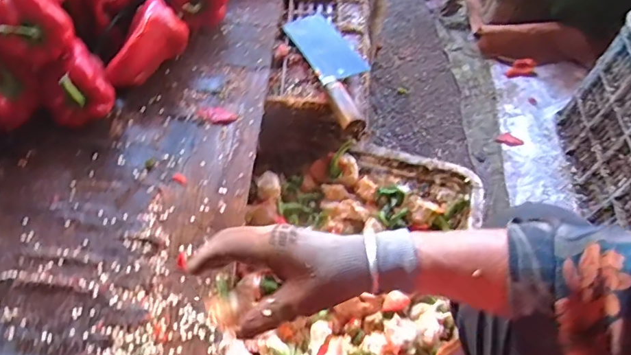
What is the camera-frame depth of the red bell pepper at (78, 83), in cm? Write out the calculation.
Edges: (52, 62), (104, 116)
Actual size across the view ≈ 9.5 cm
Size in pixels = √((104 − 52)² + (116 − 62)²) = 75 px
Focal length ≈ 470 px
Depth = focal length × actual size ÷ size in pixels = 470 × 9.5 ÷ 75 = 59.5 cm
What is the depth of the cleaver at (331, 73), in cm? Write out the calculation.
Edges: (296, 19), (363, 131)
Actual size across the view ≈ 19.1 cm
Size in pixels = √((363 − 296)² + (131 − 19)²) = 131 px
Depth = focal length × actual size ÷ size in pixels = 470 × 19.1 ÷ 131 = 68.5 cm
